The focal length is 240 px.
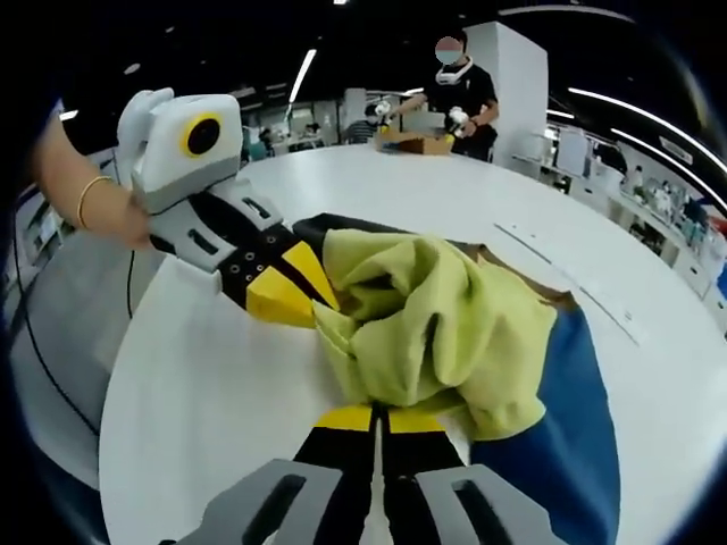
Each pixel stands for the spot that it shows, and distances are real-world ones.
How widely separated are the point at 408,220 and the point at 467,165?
670mm

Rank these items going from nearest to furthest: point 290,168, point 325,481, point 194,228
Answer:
point 325,481 → point 194,228 → point 290,168

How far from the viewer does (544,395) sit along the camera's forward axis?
125mm

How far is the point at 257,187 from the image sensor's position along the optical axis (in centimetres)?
62.1

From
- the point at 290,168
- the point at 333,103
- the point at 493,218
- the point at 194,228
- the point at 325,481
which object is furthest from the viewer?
the point at 333,103

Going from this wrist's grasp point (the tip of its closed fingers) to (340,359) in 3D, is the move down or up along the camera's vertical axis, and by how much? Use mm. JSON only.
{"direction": "up", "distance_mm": 23}

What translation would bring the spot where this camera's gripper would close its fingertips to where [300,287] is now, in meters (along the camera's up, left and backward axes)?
(0.058, 0.054, -0.005)

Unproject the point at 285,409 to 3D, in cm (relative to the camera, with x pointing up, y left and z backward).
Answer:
(-7.5, 5.7, -13.4)

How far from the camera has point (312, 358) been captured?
0.165 m

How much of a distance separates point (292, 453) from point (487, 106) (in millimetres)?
1472

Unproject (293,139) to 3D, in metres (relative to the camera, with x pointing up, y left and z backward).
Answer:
(3.494, 1.847, -4.443)

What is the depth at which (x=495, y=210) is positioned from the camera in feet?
1.278

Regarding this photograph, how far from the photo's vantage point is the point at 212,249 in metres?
0.112

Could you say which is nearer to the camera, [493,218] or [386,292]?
[386,292]

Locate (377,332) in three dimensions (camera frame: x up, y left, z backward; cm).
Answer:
(-1.8, -0.1, -10.8)

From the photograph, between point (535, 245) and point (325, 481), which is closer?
point (325, 481)

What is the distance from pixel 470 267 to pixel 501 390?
0.225 ft

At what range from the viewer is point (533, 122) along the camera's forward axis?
193.8 centimetres

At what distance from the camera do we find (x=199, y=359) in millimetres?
162

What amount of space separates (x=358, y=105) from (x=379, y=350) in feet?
20.617

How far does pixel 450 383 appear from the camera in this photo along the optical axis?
0.099 metres

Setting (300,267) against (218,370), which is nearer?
(300,267)

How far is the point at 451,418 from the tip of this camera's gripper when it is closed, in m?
0.043

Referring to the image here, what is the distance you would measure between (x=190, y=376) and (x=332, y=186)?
497 mm

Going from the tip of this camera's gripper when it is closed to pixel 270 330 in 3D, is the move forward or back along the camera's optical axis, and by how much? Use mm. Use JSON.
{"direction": "forward", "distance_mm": 59}

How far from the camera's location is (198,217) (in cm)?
11.3
